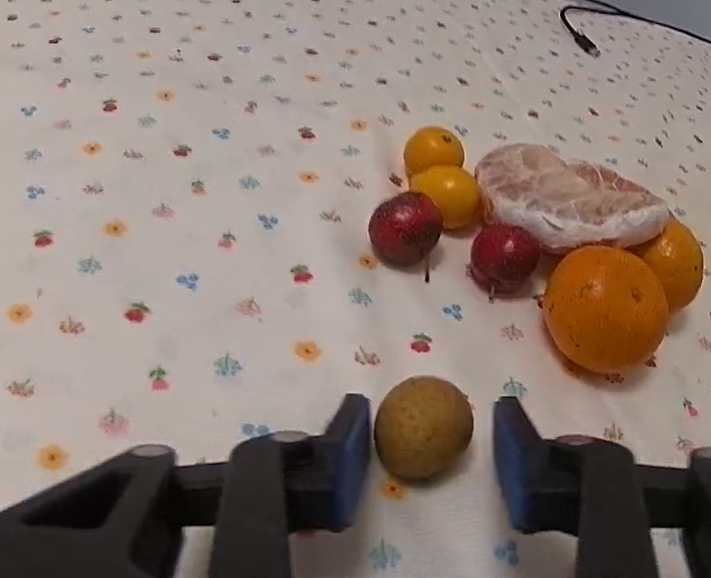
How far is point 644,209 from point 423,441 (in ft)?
0.392

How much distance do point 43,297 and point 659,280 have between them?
0.208m

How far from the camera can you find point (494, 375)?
7.80 inches

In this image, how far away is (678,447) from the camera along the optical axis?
190mm

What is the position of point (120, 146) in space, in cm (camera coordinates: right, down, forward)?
(-9.6, -5.6, 23.9)

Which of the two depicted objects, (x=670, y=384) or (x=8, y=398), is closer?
(x=8, y=398)

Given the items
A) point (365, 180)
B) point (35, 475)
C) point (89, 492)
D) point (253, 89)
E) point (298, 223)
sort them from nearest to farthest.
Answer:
point (89, 492) → point (35, 475) → point (298, 223) → point (365, 180) → point (253, 89)

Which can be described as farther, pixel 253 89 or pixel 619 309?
pixel 253 89

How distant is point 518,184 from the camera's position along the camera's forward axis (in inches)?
9.36

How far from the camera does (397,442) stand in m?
0.156

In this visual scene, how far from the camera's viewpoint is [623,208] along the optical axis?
20.9 cm

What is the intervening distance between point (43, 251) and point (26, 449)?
73mm

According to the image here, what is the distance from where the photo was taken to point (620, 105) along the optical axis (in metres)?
0.386

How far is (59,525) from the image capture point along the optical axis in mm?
81

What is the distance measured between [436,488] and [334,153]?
6.11 inches

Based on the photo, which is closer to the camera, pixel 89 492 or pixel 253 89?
pixel 89 492

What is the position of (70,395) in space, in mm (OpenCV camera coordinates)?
(-79, 29, 161)

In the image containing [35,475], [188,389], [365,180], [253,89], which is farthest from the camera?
[253,89]

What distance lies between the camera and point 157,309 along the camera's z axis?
18.9cm

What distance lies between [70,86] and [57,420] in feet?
0.569

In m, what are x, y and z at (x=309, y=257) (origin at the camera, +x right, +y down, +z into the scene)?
(-0.016, -0.011, 0.218)

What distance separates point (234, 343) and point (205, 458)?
0.040m

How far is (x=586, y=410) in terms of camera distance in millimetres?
195
